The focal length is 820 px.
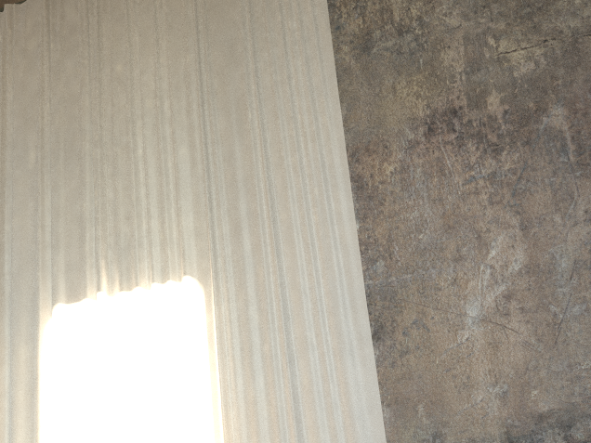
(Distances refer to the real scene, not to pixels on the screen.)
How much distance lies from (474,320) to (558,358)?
2.87 feet

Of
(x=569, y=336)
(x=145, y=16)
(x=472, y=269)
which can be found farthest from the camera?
(x=145, y=16)

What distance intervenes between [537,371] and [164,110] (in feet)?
16.9

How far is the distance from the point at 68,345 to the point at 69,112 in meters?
2.89

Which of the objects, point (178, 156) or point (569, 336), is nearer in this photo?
point (569, 336)

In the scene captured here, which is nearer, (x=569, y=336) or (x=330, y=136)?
(x=569, y=336)

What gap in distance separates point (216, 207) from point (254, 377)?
1.97 meters

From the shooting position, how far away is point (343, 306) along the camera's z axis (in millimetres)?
8106

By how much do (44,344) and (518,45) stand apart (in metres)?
6.08

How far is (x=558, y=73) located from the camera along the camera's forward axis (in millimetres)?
8321

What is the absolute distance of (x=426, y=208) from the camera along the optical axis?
8.33 meters

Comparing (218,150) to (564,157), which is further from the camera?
(218,150)

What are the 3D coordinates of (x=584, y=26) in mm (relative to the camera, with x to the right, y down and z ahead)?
(2988, -2011, 8393)

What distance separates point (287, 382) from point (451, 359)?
1.62 m

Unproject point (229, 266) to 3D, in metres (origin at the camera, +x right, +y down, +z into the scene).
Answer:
(-0.69, 0.48, 8.73)

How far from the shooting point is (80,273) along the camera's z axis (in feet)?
30.7

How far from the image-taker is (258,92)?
9.29 meters

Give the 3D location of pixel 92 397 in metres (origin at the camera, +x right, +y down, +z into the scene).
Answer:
(-2.16, 1.89, 8.77)

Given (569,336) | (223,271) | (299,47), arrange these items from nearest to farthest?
(569,336) → (223,271) → (299,47)

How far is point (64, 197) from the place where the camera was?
9.79 m

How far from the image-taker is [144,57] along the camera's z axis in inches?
396

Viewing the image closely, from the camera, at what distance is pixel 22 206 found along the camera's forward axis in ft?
32.6

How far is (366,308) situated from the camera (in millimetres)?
8039
